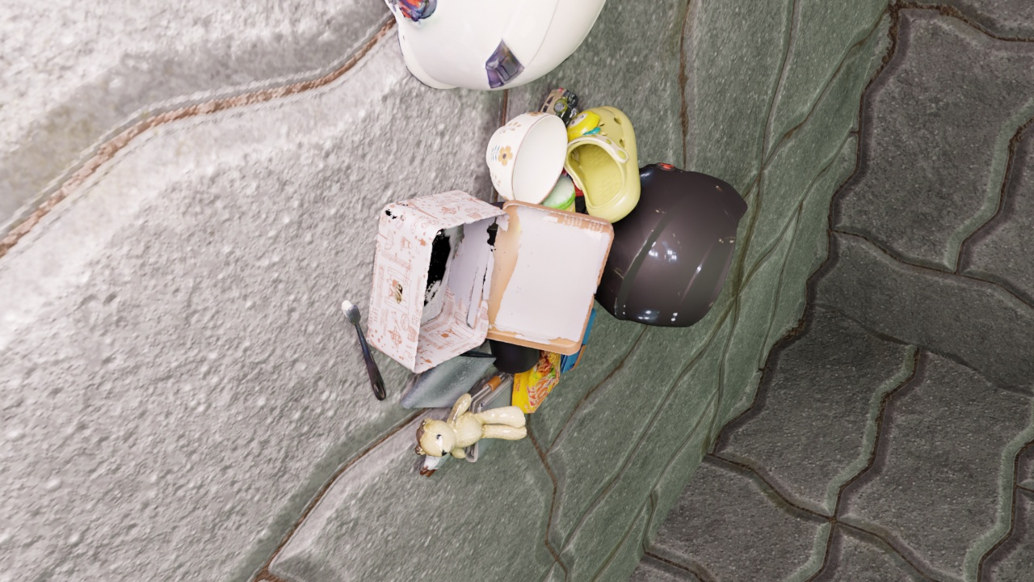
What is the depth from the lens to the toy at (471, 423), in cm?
101.1
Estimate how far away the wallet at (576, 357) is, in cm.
126.1
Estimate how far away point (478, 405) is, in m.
1.094
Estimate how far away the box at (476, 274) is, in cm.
84.3
